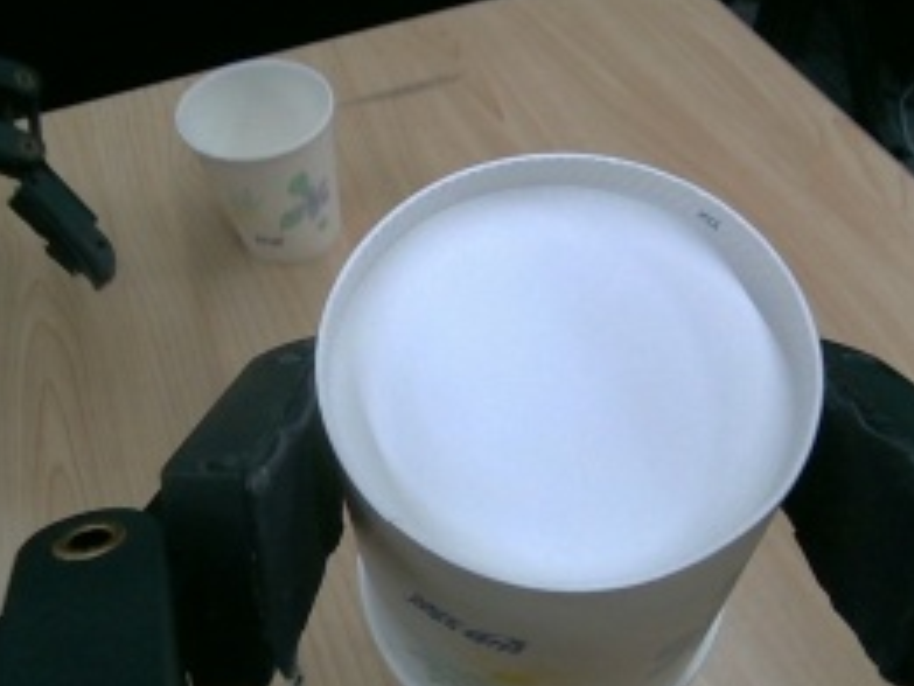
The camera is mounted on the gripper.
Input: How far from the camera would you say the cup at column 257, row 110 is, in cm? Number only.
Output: 37.9
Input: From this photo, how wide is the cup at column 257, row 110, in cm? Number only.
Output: 6.0
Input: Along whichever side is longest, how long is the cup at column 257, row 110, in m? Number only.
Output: 0.095
